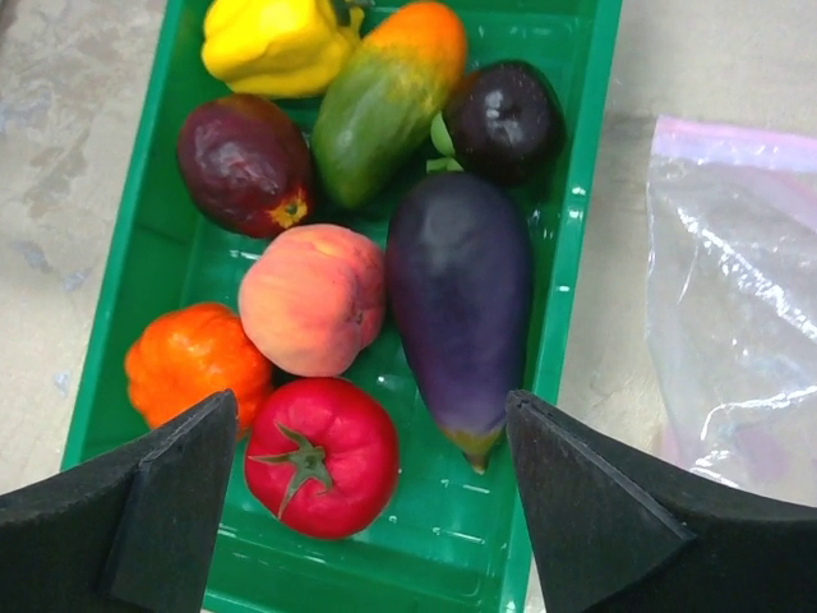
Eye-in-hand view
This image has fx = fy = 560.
To get the yellow pepper at 280,44 out of the picture by the shortest sideways route, do I slide it right or left?
Answer: left
Zoomed in at the top of this image and scrolling down, which of the red tomato at 322,456 or the yellow pepper at 280,44 comes into view first?
Answer: the yellow pepper
If a loop walks image rows from top to bottom, which of the red tomato at 322,456 or the peach does it hit first?
Answer: the peach
